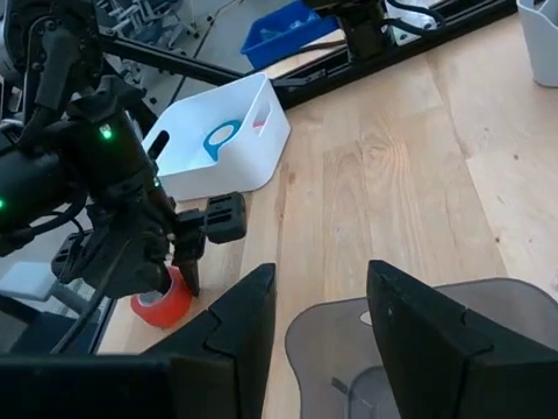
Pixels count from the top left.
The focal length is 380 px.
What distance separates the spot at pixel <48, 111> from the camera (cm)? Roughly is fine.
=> Around 24 cm
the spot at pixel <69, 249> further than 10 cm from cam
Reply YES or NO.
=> YES
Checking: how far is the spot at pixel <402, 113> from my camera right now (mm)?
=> Around 424 mm
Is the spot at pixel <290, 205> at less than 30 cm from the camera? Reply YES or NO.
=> NO
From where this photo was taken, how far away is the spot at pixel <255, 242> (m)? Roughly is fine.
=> Around 0.41 m
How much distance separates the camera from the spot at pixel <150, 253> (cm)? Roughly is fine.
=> Around 29 cm
